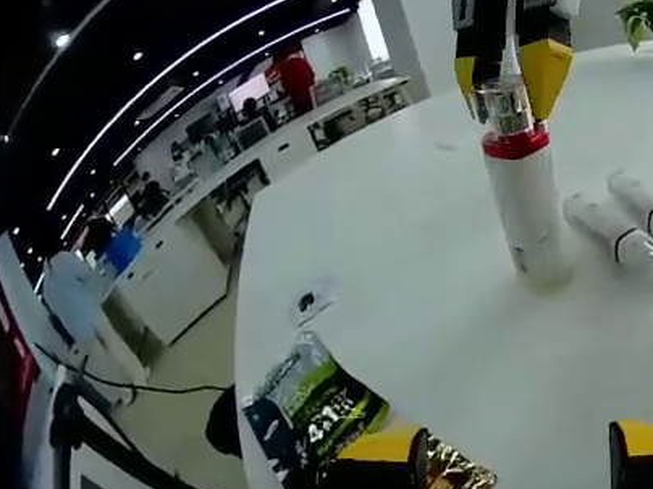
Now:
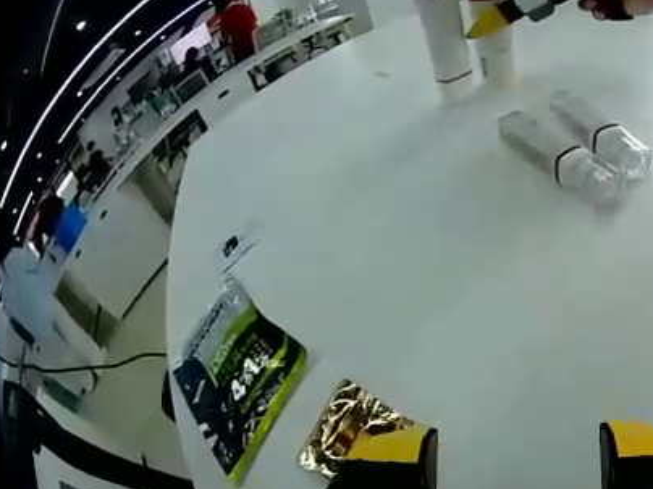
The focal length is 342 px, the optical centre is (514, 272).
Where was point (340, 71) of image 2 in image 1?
[402, 139]
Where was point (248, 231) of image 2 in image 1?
[323, 289]
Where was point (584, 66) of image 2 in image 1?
[635, 141]
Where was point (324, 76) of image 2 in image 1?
[386, 142]
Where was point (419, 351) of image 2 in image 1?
[495, 410]
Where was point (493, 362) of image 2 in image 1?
[561, 421]
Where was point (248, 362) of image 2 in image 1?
[327, 410]
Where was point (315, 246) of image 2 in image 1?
[394, 311]
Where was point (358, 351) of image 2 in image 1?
[438, 408]
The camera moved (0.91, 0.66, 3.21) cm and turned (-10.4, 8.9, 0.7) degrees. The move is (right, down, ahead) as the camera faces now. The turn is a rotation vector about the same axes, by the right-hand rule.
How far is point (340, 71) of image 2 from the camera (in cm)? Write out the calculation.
Same point in image 1: (402, 139)
Lens distortion: too large to triangulate
Estimated depth ≈ 55.8 cm
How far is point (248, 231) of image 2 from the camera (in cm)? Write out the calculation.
Same point in image 1: (323, 289)
Lens distortion: too large to triangulate
Estimated depth ≈ 27.6 cm
